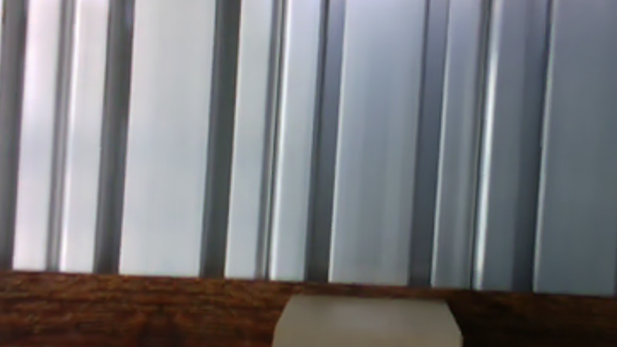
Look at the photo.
- Could you estimate how far the spot at (147, 94) is from the camera? Answer in a sentence.
- Its depth is about 30.5 centimetres.
- Could you estimate how far the spot at (127, 74) is from the camera? Answer in a sentence.
- Its depth is about 30.7 centimetres.
- Could you estimate how far the spot at (462, 115) is from the camera? Answer in a sentence.
- Its depth is about 29.5 centimetres.
- Could you estimate how far the spot at (320, 31) is from the camera? Answer in a sentence.
- Its depth is about 29.9 centimetres.
- Could you estimate how far the spot at (86, 298) is from the camera? Answer in a sentence.
- Its depth is about 30.4 centimetres.
- Could you estimate how far the spot at (291, 135) is from the camera? Answer in a sentence.
- Its depth is about 30.1 centimetres.
- From this vantage point, how far off is the spot at (395, 14)? Tell me briefly.
- Approximately 29.7 centimetres.
